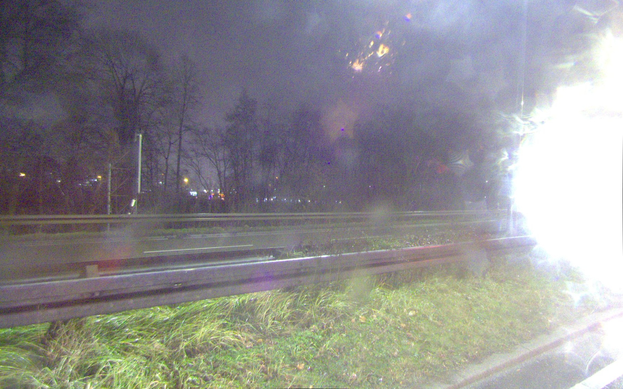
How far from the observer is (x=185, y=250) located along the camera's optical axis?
26.5ft

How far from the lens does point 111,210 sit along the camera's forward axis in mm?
14038

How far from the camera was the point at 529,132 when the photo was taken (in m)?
34.8

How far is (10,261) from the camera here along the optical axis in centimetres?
667

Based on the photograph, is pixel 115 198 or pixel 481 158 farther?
pixel 481 158

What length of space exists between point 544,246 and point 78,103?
2471 centimetres

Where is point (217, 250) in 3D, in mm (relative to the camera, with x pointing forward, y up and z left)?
(8087, -1304, 2440)

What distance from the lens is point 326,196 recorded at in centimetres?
2403

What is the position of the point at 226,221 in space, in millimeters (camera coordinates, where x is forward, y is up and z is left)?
(14058, -1054, 3843)

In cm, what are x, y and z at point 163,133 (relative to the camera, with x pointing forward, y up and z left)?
(3636, 696, 1718)

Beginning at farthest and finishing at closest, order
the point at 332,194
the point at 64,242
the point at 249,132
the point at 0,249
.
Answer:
the point at 249,132 > the point at 332,194 > the point at 64,242 > the point at 0,249

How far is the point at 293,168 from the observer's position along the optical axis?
2400 cm

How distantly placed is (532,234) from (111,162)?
1361cm

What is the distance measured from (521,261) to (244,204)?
46.9ft

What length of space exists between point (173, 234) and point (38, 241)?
13.0ft

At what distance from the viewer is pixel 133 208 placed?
1264 cm

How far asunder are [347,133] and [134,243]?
161 ft

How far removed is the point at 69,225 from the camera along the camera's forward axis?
41.6 feet

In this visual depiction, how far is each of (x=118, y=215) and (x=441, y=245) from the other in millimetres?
11476

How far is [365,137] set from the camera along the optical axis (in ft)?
174

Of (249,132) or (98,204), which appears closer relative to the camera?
(98,204)

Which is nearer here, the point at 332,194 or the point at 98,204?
the point at 98,204

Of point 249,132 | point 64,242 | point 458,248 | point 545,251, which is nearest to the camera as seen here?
point 458,248
